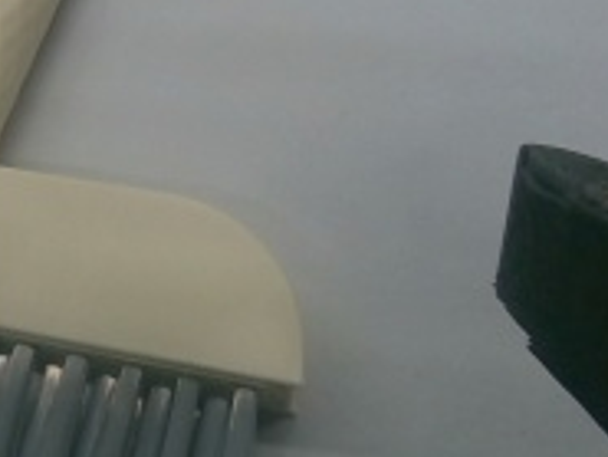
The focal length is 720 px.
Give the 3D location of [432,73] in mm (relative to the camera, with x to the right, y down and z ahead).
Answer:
(29, -37, 173)

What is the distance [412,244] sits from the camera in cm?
15.3

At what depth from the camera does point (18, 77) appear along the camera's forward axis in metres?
0.16

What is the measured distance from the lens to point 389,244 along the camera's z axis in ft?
0.50

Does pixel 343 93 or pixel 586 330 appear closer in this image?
pixel 586 330

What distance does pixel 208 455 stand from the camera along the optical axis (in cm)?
12.8

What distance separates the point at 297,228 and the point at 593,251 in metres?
0.08

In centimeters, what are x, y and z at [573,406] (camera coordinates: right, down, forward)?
(4.9, 3.2, 14.2)

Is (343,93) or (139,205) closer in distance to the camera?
(139,205)

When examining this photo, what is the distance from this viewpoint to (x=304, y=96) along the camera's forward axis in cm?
16.8

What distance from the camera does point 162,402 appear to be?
132 mm

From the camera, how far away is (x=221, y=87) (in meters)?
0.17

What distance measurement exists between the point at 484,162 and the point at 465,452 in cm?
6.2

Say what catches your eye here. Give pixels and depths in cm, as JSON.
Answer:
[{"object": "brush", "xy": [41, 228], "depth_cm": 13.8}]

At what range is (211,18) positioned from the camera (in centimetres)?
17.8

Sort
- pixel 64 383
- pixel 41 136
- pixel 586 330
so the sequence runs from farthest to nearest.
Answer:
pixel 41 136, pixel 64 383, pixel 586 330

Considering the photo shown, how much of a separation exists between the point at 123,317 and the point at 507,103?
100 mm
